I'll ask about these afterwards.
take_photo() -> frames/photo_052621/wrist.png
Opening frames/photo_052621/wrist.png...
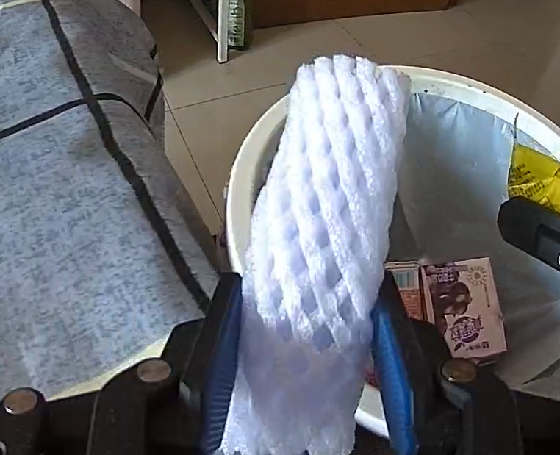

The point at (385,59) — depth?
118.0 cm.
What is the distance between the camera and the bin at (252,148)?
22.9 cm.
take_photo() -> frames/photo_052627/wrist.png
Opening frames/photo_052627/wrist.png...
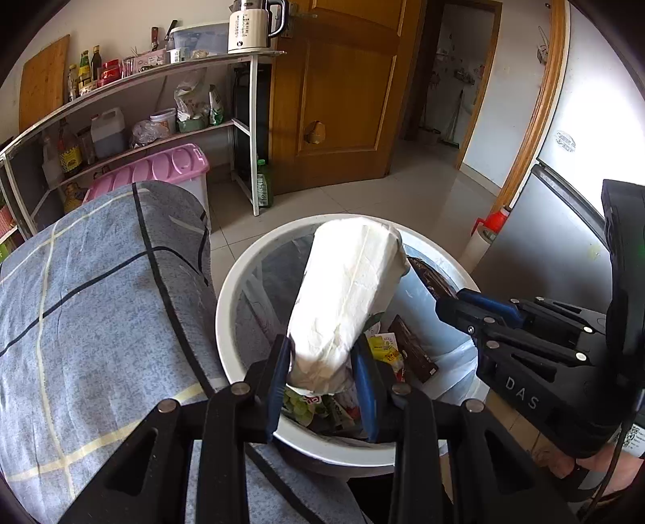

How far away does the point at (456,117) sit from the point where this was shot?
255.9 cm.
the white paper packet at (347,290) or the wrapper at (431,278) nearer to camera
The white paper packet.
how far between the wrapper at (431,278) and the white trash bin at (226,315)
15.5 cm.
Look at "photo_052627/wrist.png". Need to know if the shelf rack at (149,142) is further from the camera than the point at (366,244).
Yes.
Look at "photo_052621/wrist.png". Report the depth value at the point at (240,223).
20.0 cm.
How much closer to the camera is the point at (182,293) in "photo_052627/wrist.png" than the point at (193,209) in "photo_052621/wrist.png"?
5.2 cm.
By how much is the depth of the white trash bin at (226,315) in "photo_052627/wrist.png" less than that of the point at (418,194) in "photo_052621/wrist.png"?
16.6 cm.
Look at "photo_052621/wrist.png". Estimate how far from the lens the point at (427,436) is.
6.7 cm.
